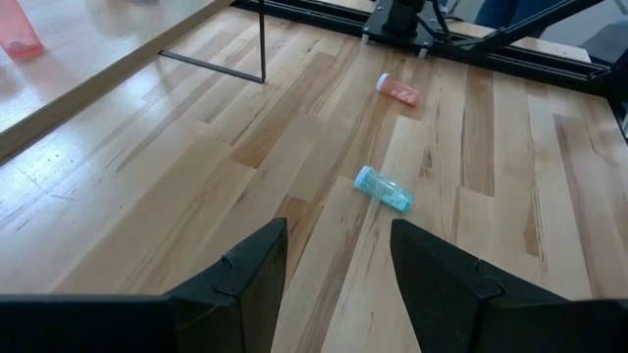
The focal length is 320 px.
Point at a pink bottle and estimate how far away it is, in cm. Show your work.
Location: (389, 86)
Endpoints: (378, 80), (417, 100)
Span in the image = √((417 − 378)² + (100 − 80)²) = 44 px
Physical span ≈ 6.5 cm
Depth = focal length × physical span ÷ span in the image = 320 × 6.5 ÷ 44 = 47.3 cm
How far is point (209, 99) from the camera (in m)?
0.44
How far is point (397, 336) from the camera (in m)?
0.26
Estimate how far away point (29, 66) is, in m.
0.22
